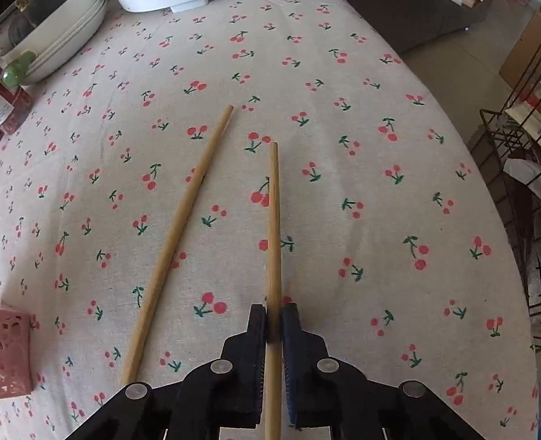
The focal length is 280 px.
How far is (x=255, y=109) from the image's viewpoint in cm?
16.8

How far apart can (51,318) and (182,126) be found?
0.162 m

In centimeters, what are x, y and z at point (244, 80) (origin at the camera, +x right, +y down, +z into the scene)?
(-1.8, -9.8, 17.8)

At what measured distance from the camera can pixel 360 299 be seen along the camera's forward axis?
0.123m

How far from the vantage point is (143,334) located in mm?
129

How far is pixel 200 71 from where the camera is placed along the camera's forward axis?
18.8 centimetres

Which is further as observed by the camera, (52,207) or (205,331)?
(52,207)

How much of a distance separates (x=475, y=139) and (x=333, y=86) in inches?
10.59

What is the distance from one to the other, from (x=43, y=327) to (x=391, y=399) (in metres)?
0.213

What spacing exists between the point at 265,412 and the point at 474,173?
178 millimetres

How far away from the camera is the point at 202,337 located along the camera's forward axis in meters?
0.126

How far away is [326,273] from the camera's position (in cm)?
13.0

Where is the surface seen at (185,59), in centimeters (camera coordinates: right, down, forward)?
(-7.0, -13.5, 19.6)

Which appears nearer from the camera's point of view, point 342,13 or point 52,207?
point 52,207

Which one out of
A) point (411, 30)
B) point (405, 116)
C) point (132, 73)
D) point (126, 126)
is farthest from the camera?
point (411, 30)

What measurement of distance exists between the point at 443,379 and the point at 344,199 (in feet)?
0.355

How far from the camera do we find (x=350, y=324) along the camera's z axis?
0.394 feet

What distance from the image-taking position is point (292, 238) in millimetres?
138

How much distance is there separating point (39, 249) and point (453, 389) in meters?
0.285

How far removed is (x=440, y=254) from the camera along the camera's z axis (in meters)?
0.123

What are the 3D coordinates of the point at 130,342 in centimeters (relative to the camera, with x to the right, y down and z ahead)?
(-7.8, 6.6, 12.8)

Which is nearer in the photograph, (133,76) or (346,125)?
(346,125)

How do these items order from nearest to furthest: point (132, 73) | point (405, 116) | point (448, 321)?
point (448, 321) < point (405, 116) < point (132, 73)
